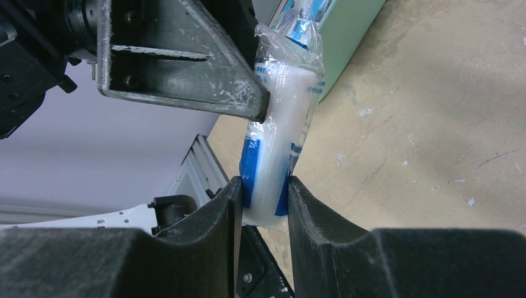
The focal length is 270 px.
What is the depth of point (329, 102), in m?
0.400
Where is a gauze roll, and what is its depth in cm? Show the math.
Location: (275, 139)
Edge pixels: (265, 226), (290, 65)
Apparent span = √((290 - 265)² + (226 - 65)²) = 163 px
Physical span ≈ 7.8 cm
Depth = focal length · physical span / apparent span = 270 · 7.8 / 163 = 12.9 cm
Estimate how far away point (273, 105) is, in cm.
12.0
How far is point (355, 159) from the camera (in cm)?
34.7
